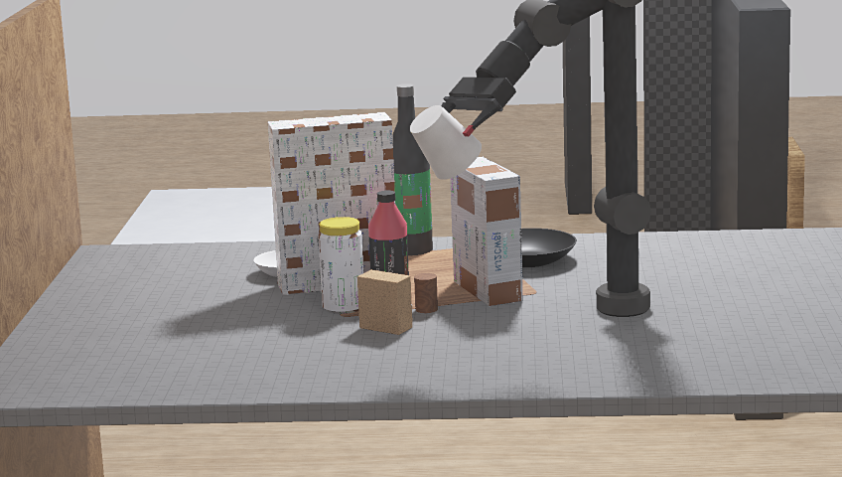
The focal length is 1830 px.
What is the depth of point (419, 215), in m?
3.257
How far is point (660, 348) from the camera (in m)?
2.760
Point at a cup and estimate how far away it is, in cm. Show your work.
Location: (444, 142)
Edges: (416, 117), (467, 168)
Span in the image = √((467 − 416)² + (168 − 117)²) = 72 px
Physical span ≈ 10.7 cm
Depth = focal length × physical span / span in the image = 1830 × 10.7 / 72 = 272.0 cm
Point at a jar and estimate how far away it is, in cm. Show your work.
Location: (340, 263)
Edges: (339, 217), (343, 313)
Span in the image = √((343 − 339)² + (313 − 217)²) = 96 px
Physical span ≈ 15.6 cm
Depth = focal length × physical span / span in the image = 1830 × 15.6 / 96 = 297.4 cm
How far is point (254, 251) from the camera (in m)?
3.339
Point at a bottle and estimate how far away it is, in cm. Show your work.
Location: (388, 237)
Edges: (386, 191), (389, 271)
Span in the image = √((389 − 386)² + (271 − 191)²) = 80 px
Physical span ≈ 13.2 cm
Depth = focal length × physical span / span in the image = 1830 × 13.2 / 80 = 301.9 cm
